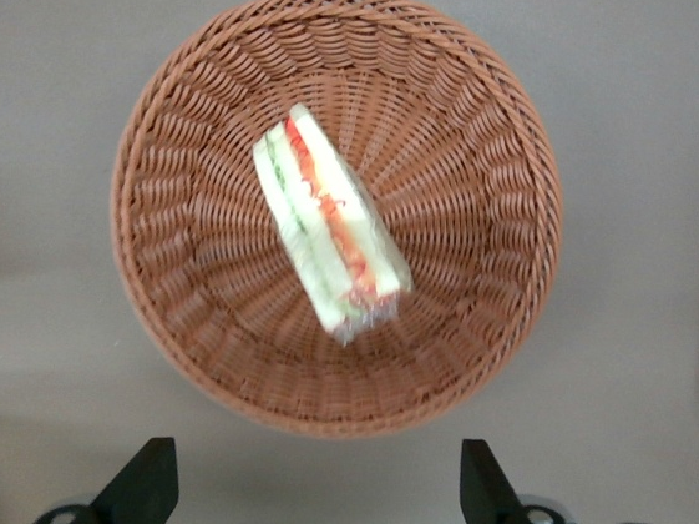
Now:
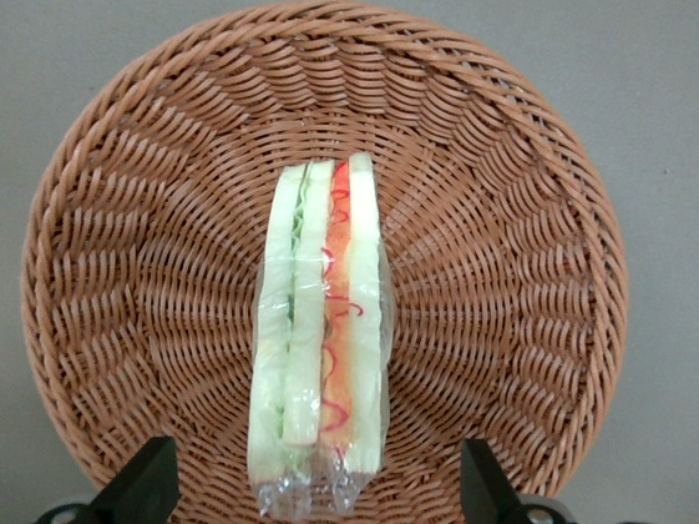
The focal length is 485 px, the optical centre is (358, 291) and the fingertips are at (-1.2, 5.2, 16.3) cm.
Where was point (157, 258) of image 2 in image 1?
[209, 257]
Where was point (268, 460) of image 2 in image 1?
[333, 316]
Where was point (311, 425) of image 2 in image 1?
[345, 280]
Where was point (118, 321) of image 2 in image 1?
[208, 312]
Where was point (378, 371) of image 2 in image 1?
[371, 231]
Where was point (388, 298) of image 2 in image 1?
[361, 188]
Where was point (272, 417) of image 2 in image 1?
[321, 291]
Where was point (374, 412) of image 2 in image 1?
[380, 255]
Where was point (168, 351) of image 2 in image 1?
[251, 316]
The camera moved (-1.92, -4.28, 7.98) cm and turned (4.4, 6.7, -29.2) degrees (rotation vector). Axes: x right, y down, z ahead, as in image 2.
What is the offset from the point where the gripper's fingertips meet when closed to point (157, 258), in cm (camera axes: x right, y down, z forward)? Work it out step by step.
Match in image 1: (209, 257)
Lens distortion: small
Corrected for the turn = (209, 257) rotated by (-4.4, -6.7, 29.2) degrees = (176, 207)
Shift in y = 207 - 258 = -51 px
Pixels from centre = 207 - 291 = -84 px
Depth = (focal length · move down - pixels from centre · move ahead) / shift = (485 · (-4.28) - (-84) · 7.98) / (-51) = (-2075.8 - (-670.32)) / (-51) = -1405.48 / (-51) = 27.6 cm
Right of the camera = (x - centre x) · depth / focal length = (157 - 358) · 27.6 / 485 = -11.4 cm
Down from the camera = (y - centre y) · depth / focal length = (258 - 291) · 27.6 / 485 = -1.9 cm
From the fingertips = (right, down, depth) - fingertips = (-11.4, -1.9, 27.6) - (-1.2, 5.2, 16.3) = (-10.2, -7.1, 11.3) cm
Between the fingers? no
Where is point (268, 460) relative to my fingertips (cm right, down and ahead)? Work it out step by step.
Match in image 1: (333, 316)
Lens distortion: small
Corrected for the turn = (333, 316) rotated by (-4.4, -6.7, 29.2) degrees = (259, 323)
Shift in y = 323 - 460 = -137 px
Pixels from centre = 323 - 291 = 32 px
Depth = (focal length · move down - pixels from centre · move ahead) / shift = (485 · (-4.28) - 32 · 7.98) / (-137) = (-2075.8 - 255.36) / (-137) = -2331.16 / (-137) = 17.0 cm
Right of the camera = (x - centre x) · depth / focal length = (268 - 358) · 17.0 / 485 = -3.2 cm
Down from the camera = (y - centre y) · depth / focal length = (460 - 291) · 17.0 / 485 = 5.9 cm
From the fingertips = (right, down, depth) - fingertips = (-3.2, 5.9, 17.0) - (-1.2, 5.2, 16.3) = (-2.0, 0.7, 0.7) cm
Between the fingers? maybe
